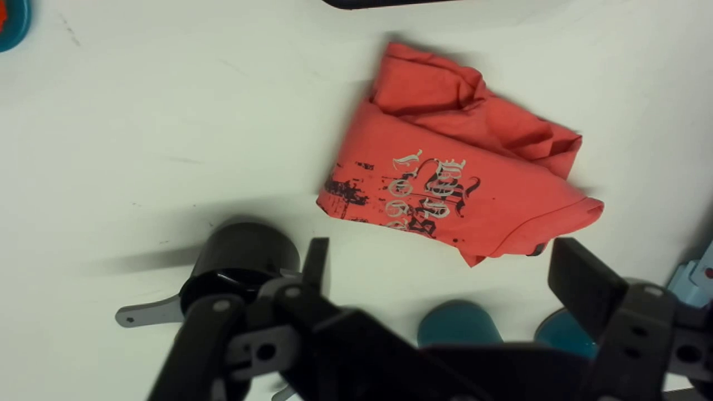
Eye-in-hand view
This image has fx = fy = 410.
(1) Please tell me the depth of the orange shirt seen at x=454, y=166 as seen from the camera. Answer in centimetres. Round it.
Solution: The camera is 38 centimetres from the orange shirt seen at x=454, y=166.
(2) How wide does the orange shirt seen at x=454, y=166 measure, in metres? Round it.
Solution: I'd estimate 0.16 metres.
